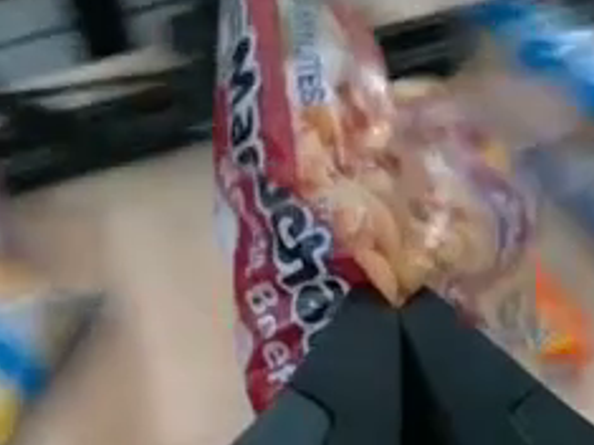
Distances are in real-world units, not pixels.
Prompt: How much is the distance from point (256, 190) to point (337, 147)?
Response: 1.3 centimetres

Prompt: How much is the distance from point (355, 109) to point (375, 115)?
Response: 0.3 centimetres

Prompt: How much is the distance from point (504, 34) to point (18, 375)?
A: 16.6 centimetres
B: 58.0 centimetres
C: 31.0 centimetres
Response: C

Prompt: Work out how far point (337, 147) is from the camera's viewpoint.
A: 6.6 centimetres
B: 11.5 centimetres
Response: B

Prompt: How far does point (375, 115) lie from the point of view of this shot?
A: 12.1 centimetres
B: 5.7 centimetres
C: 2.6 centimetres
Response: A

Prompt: depth check: point (256, 190) vs point (478, 365), which is farther
A: point (478, 365)
B: point (256, 190)
Response: B

Prompt: Point (355, 109) or point (18, 375), farther from camera?
A: point (355, 109)
B: point (18, 375)
Response: B

